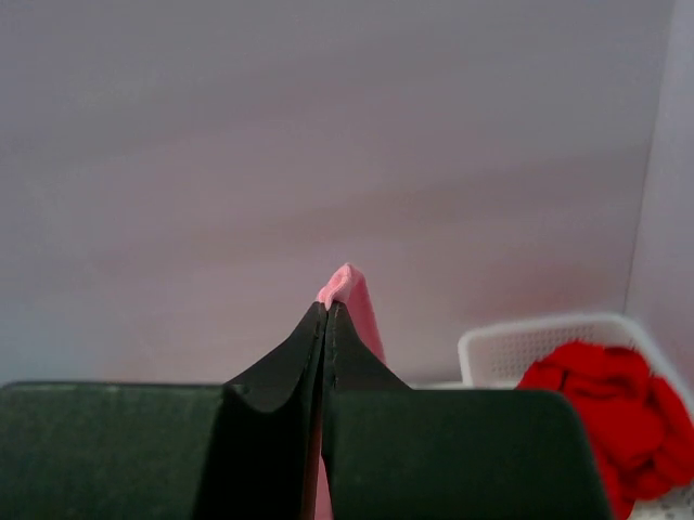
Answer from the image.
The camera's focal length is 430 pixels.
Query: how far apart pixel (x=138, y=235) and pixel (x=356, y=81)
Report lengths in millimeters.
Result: 392 millimeters
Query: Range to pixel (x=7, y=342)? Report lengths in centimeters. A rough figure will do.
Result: 79 centimeters
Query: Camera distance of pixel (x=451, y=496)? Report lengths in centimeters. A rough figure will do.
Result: 3 centimeters
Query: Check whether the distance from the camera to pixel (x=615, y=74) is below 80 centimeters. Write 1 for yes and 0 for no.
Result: 1
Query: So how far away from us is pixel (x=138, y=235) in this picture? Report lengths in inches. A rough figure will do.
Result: 25 inches
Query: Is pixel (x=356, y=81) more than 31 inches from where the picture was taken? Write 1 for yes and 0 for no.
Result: 0
